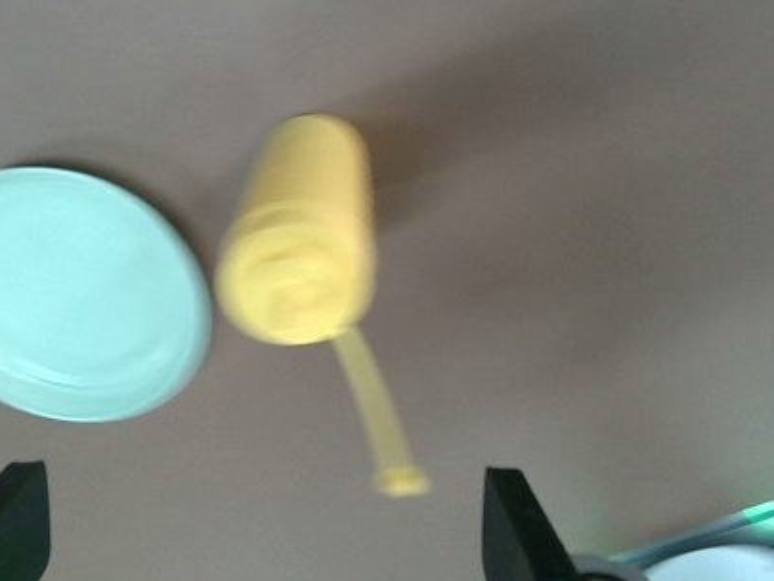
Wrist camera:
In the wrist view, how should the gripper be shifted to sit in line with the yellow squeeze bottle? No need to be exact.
Right: 0 millimetres, then up: 15 millimetres

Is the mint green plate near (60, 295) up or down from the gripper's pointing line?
Down

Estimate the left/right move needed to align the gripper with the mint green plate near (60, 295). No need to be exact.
Left: 170 millimetres

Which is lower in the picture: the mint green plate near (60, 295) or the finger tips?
The finger tips

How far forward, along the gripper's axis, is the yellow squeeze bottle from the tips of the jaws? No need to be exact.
157 millimetres

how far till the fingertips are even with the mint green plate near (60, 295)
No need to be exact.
356 millimetres

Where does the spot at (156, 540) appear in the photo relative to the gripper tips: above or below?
Below

